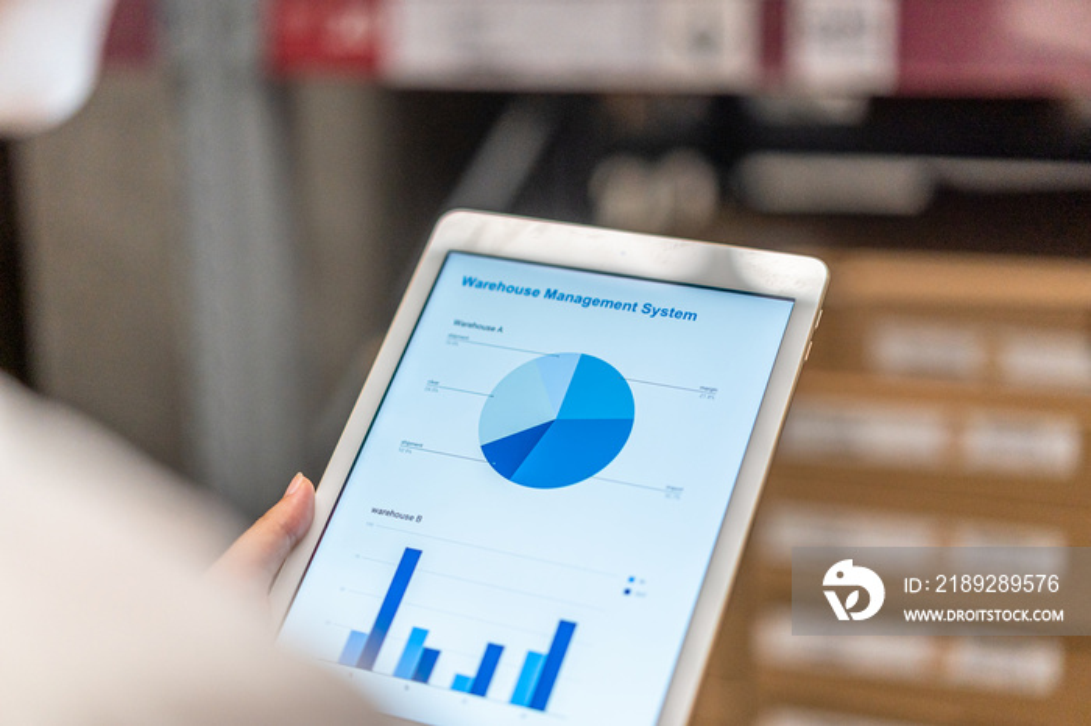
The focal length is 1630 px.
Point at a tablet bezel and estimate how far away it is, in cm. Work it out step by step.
Position in the image: (611, 262)
Opposite edges: (363, 388), (798, 370)
Size in pixels = √((798 − 363)² + (388 − 370)²) = 435 px
Actual size ≈ 18.2 cm
Distance from the camera = focal length × actual size ÷ size in pixels = 1630 × 18.2 ÷ 435 = 68.2 cm
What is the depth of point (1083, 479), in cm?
88.9
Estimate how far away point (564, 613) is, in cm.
62.7
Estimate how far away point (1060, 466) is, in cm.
89.5
